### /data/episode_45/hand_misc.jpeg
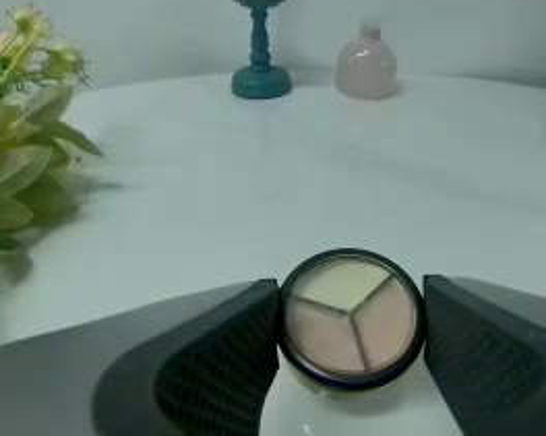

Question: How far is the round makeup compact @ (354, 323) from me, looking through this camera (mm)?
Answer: The range from the camera to the round makeup compact @ (354, 323) is 111 mm.

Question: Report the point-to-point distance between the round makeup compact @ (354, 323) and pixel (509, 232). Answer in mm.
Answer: As the crow flies, the round makeup compact @ (354, 323) to pixel (509, 232) is 151 mm.

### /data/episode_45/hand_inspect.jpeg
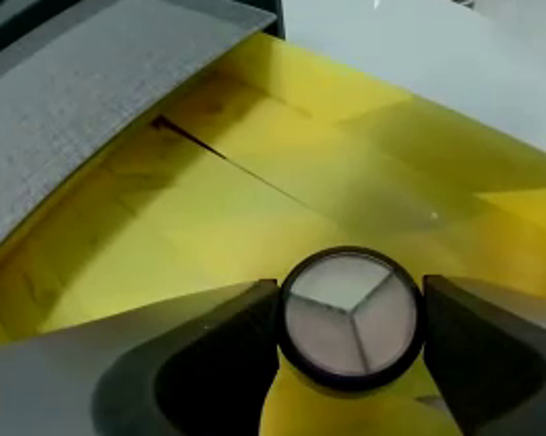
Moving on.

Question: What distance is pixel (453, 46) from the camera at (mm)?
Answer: From the viewpoint of this photo, pixel (453, 46) is 189 mm away.

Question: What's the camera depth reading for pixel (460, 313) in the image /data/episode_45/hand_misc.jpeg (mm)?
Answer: Looking through the camera, pixel (460, 313) in the image /data/episode_45/hand_misc.jpeg is about 86 mm away.

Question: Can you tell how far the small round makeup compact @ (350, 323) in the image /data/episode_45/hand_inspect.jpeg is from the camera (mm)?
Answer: The distance from the camera to the small round makeup compact @ (350, 323) in the image /data/episode_45/hand_inspect.jpeg is 95 mm.

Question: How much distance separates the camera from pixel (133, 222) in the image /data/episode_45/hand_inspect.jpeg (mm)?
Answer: Measured from the camera, pixel (133, 222) in the image /data/episode_45/hand_inspect.jpeg is 155 mm away.

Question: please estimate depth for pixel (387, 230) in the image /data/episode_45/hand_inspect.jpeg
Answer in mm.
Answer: The camera depth at pixel (387, 230) in the image /data/episode_45/hand_inspect.jpeg is 133 mm.

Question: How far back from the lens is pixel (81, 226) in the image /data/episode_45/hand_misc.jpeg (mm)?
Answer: Seen from the camera, pixel (81, 226) in the image /data/episode_45/hand_misc.jpeg lies at a depth of 221 mm.

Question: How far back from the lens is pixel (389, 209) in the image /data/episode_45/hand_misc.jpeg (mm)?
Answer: Pixel (389, 209) in the image /data/episode_45/hand_misc.jpeg appears at a camera distance of 211 mm.

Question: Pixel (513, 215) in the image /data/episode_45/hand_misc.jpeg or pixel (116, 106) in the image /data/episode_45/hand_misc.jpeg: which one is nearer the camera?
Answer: Between pixel (116, 106) in the image /data/episode_45/hand_misc.jpeg and pixel (513, 215) in the image /data/episode_45/hand_misc.jpeg, the nearer to the camera turns out to be pixel (513, 215) in the image /data/episode_45/hand_misc.jpeg.

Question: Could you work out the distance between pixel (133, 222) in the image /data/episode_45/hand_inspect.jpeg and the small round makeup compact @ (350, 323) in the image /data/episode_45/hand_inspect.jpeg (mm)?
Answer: Measured point to point, pixel (133, 222) in the image /data/episode_45/hand_inspect.jpeg and the small round makeup compact @ (350, 323) in the image /data/episode_45/hand_inspect.jpeg are 111 mm apart.

